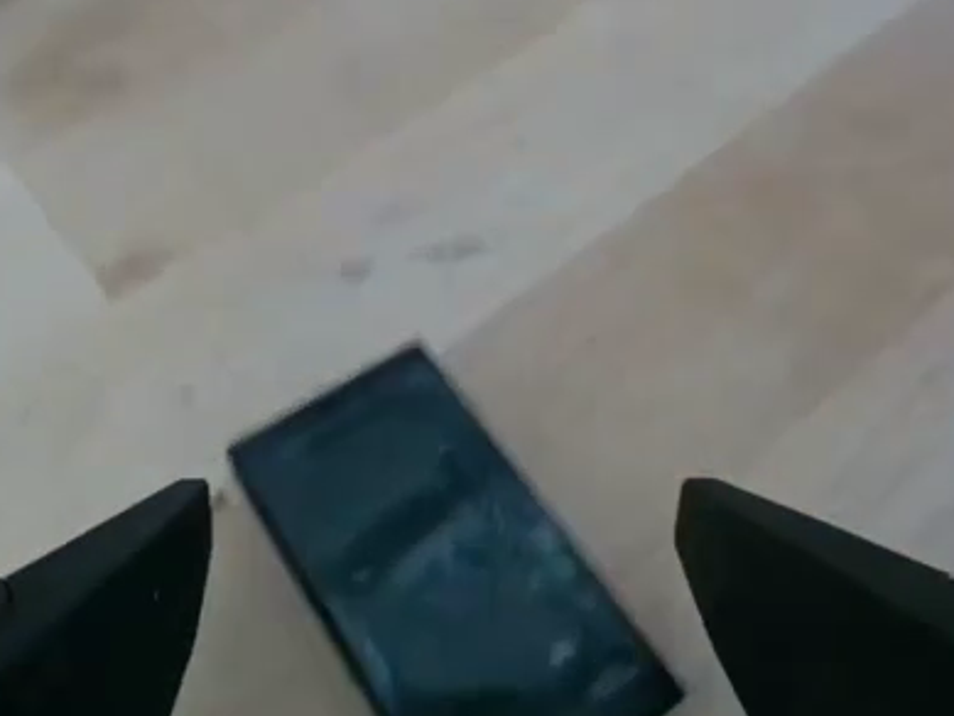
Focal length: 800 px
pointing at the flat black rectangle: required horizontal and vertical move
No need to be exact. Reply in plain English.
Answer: The horizontal and vertical correction to target the flat black rectangle is 1 mm right and 5 mm down.
